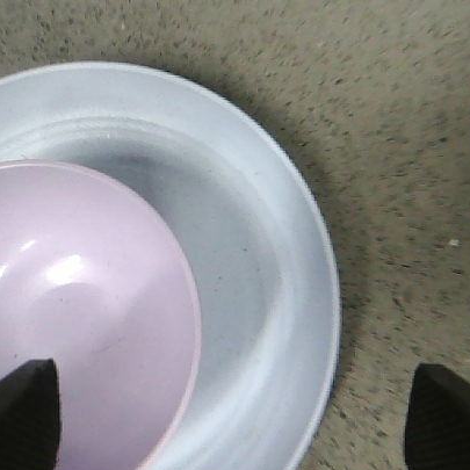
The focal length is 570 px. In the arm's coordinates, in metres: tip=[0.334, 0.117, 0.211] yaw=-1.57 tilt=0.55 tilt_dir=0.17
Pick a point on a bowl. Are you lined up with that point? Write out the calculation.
Bowl: pixel (28, 260)
Spot straight below the gripper: (261, 382)
Gap right in the picture ≈ -0.106 m
Gap up in the picture ≈ 0.052 m
Picture right, in the arm's axes = (cos(yaw), sin(yaw)) = (cos(-1.57), sin(-1.57)) = (0.001, -1.000)
Picture up, in the arm's axes = (-sin(yaw), cos(yaw)) = (1.000, 0.001)
Move = gap right × picture right + gap up × picture up = -0.106 × (0.001, -1.000) + 0.052 × (1.000, 0.001) = (0.052, 0.106) m
Target = tip + move = (0.334, 0.117) + (0.052, 0.106) = (0.386, 0.223) m
Distance to move = √(0.052² + 0.106²) = 0.118 m
Lined up (within 0.02 m)? 0.118 ≥ 0.02, so no
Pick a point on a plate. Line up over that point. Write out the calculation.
Plate: pixel (240, 209)
Spot straight below the gripper: (261, 382)
Gap right in the picture ≈ -0.011 m
Gap up in the picture ≈ 0.076 m
Picture right, in the arm's axes = (cos(yaw), sin(yaw)) = (cos(-1.57), sin(-1.57)) = (0.001, -1.000)
Picture up, in the arm's axes = (-sin(yaw), cos(yaw)) = (1.000, 0.001)
Move = gap right × picture right + gap up × picture up = -0.011 × (0.001, -1.000) + 0.076 × (1.000, 0.001) = (0.076, 0.011) m
Target = tip + move = (0.334, 0.117) + (0.076, 0.011) = (0.410, 0.128) m
Distance to move = √(0.076² + 0.011²) = 0.077 m
Lined up to begin with (within 0.02 m)? 0.077 ≥ 0.02, so no
